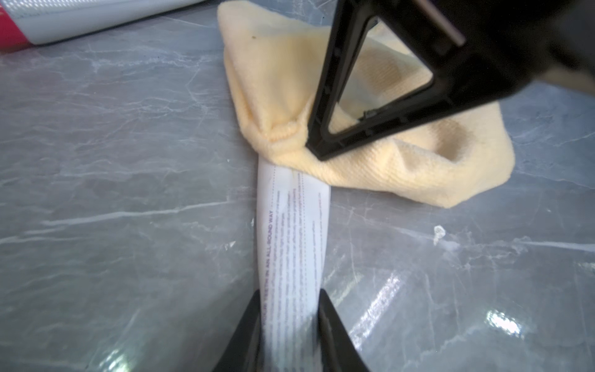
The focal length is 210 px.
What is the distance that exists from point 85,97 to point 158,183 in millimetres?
73

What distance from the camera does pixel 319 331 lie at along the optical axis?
3.29 inches

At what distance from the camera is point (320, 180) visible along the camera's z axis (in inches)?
4.72

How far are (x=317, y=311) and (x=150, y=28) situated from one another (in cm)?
21.4

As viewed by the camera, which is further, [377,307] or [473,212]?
[473,212]

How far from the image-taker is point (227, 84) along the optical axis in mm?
150

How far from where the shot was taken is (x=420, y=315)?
0.11 meters

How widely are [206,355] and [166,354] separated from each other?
0.053ft

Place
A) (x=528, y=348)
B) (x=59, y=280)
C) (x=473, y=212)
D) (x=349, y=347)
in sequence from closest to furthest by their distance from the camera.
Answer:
(x=349, y=347)
(x=59, y=280)
(x=528, y=348)
(x=473, y=212)

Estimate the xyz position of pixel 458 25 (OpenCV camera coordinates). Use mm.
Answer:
(48, -42, 59)

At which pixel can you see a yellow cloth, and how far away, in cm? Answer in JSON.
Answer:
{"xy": [386, 168], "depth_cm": 10.7}

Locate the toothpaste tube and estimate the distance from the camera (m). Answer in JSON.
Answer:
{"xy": [293, 231], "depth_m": 0.104}

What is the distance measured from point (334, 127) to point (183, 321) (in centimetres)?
11.0

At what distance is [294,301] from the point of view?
89 millimetres

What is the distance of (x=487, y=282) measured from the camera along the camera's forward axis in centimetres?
12.5

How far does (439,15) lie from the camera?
6.0 cm

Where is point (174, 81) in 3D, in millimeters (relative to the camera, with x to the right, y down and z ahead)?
(-80, -65, 143)

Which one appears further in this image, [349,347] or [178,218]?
[178,218]

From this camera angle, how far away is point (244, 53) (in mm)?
136
